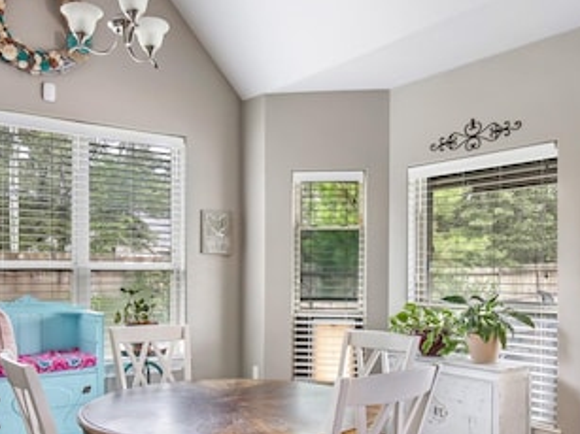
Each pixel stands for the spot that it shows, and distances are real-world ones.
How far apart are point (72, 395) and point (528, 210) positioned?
3175mm

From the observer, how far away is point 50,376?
3722mm

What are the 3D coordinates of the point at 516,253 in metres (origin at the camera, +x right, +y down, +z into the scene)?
(1.50, 0.25, 4.13)

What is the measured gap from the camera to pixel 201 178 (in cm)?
513

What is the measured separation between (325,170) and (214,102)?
112cm

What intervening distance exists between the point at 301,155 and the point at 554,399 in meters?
2.58

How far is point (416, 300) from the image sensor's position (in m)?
4.71

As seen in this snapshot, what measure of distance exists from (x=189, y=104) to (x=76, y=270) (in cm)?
164

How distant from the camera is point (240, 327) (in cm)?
525

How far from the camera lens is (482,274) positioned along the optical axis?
4320 mm

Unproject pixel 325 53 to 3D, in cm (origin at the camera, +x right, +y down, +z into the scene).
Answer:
(25, -114, 446)

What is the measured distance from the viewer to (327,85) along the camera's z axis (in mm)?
4927

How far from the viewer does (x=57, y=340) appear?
4211mm

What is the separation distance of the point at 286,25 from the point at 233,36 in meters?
0.57

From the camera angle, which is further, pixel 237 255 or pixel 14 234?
pixel 237 255

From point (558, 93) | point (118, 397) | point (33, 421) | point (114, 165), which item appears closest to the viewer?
point (33, 421)

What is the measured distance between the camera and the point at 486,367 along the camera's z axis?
3.85 meters

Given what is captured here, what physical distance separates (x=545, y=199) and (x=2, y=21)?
371cm

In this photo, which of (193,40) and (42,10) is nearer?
(42,10)

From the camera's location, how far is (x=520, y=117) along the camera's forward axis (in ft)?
13.6

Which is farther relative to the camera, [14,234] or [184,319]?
[184,319]

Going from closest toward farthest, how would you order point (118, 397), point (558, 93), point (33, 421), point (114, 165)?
1. point (33, 421)
2. point (118, 397)
3. point (558, 93)
4. point (114, 165)

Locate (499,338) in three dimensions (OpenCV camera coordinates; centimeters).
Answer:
(133, 78, 391)
